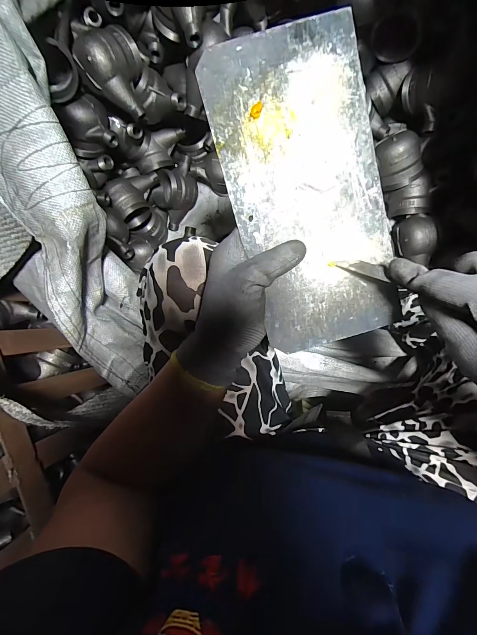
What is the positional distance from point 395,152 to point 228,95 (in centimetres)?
44.2

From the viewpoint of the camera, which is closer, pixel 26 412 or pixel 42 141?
pixel 42 141

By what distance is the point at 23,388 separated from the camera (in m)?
0.488

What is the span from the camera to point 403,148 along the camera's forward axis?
53.3cm

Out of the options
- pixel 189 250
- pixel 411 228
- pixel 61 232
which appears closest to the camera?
pixel 189 250

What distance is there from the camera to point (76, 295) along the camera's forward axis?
1.148 feet

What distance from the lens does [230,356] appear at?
25.4 cm

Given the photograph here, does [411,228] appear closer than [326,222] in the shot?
No

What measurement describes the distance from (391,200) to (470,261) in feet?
1.582

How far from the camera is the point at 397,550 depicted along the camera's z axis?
0.188 metres

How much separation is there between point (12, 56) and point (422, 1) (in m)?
0.576

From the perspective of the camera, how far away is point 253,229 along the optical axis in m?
0.244

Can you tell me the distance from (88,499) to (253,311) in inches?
8.14

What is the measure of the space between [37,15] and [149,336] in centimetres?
43.8

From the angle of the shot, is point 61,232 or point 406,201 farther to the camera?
point 406,201

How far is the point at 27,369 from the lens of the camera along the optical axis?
0.557 meters

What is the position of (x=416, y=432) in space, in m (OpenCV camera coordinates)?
(0.209, 0.135, 0.362)

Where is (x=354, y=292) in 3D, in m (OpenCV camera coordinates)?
(0.099, -0.021, 0.263)

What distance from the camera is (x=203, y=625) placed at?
0.456ft

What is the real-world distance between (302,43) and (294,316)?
200 mm

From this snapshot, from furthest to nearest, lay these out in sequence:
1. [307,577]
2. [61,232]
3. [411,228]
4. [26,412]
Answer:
[411,228], [26,412], [61,232], [307,577]

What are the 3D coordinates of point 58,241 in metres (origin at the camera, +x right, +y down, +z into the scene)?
(-0.196, -0.082, 0.335)

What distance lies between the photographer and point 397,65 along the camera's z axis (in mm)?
533
